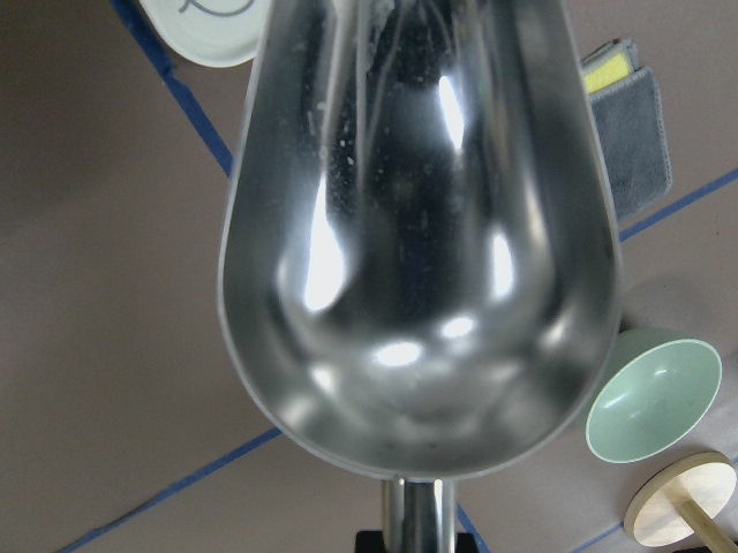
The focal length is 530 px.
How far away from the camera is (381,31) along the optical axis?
0.471 ft

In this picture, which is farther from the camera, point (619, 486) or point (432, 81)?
point (619, 486)

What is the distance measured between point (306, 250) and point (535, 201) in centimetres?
6.6

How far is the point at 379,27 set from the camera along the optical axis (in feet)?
0.472

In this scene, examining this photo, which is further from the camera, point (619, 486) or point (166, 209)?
point (619, 486)

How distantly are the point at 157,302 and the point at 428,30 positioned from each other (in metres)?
0.274

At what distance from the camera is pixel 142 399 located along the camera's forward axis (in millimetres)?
384

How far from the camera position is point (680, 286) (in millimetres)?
480

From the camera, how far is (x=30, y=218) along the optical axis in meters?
0.308

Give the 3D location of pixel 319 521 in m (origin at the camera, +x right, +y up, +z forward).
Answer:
(-0.047, -0.228, 0.493)

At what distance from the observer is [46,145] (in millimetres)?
293

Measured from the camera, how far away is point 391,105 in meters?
0.141

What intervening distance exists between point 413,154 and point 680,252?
0.412 metres

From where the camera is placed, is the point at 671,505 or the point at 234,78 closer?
the point at 234,78

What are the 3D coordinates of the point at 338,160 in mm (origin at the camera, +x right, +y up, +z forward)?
(-9, 30, 142)

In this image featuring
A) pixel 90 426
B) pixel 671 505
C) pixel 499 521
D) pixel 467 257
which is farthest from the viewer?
pixel 671 505

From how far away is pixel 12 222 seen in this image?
30.6 cm

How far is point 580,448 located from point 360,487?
0.236 metres

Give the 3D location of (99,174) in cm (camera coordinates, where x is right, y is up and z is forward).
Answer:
(-15.6, 5.8, 30.7)

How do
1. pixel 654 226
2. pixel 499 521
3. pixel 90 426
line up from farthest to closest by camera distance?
1. pixel 499 521
2. pixel 654 226
3. pixel 90 426

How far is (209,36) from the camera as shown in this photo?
28.7cm

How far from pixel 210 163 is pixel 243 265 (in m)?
0.195

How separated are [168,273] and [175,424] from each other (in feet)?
0.418
